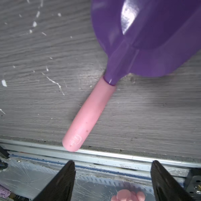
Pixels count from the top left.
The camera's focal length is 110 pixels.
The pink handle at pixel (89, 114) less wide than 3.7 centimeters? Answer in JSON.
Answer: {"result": true}
